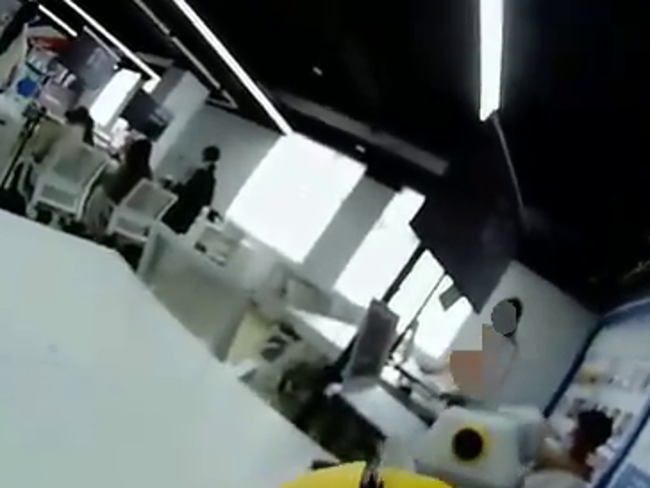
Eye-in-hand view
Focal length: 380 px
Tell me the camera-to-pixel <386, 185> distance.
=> approximately 5.11 metres
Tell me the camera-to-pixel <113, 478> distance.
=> approximately 0.33 metres
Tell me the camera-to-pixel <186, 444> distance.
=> approximately 0.50 metres
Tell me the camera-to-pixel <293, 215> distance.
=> approximately 5.31 metres
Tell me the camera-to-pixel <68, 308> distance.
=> approximately 0.62 metres
